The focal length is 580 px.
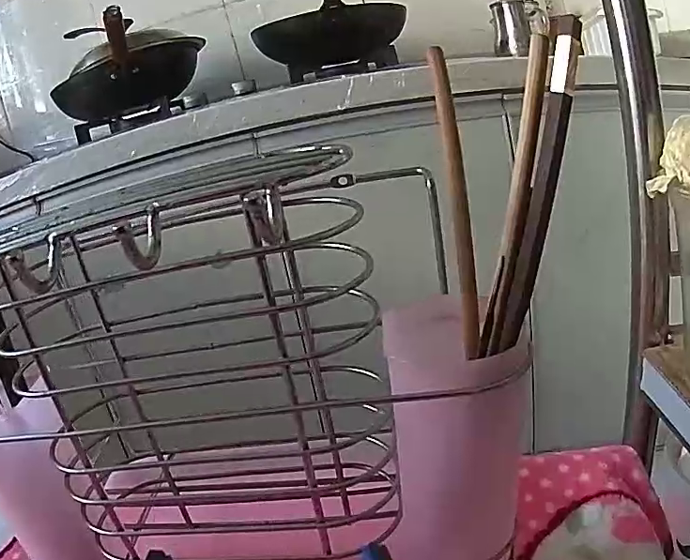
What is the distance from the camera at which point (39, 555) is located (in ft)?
0.821

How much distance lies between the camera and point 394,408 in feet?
0.705

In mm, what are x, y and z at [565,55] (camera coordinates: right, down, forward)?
(81, -86, 191)

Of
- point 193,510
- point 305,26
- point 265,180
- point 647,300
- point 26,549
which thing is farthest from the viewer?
point 305,26

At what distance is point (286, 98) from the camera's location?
0.859 metres

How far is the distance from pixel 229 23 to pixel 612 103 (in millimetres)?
921

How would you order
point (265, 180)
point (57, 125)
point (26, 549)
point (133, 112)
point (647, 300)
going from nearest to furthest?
1. point (265, 180)
2. point (26, 549)
3. point (647, 300)
4. point (133, 112)
5. point (57, 125)

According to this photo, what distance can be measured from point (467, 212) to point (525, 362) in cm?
6.8

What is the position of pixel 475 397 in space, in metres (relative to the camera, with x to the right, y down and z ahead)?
(0.046, 0.040, 0.198)

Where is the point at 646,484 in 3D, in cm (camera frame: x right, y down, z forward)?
(21.2, 12.6, 34.3)

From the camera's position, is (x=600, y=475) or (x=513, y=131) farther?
(x=513, y=131)

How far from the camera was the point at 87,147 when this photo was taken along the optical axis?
2.851 feet

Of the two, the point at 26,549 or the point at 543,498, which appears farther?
the point at 543,498

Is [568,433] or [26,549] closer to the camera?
[26,549]

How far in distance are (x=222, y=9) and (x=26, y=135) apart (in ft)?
2.037

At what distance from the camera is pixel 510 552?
24.8 centimetres

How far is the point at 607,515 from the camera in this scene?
31.4 centimetres

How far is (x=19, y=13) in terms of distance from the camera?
4.247ft

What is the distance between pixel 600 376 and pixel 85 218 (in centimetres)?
101.9

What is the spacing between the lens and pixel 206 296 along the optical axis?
95.6cm

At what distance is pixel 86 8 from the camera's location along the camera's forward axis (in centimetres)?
131.1

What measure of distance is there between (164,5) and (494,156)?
0.946 m

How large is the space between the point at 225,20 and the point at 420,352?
136.5 centimetres
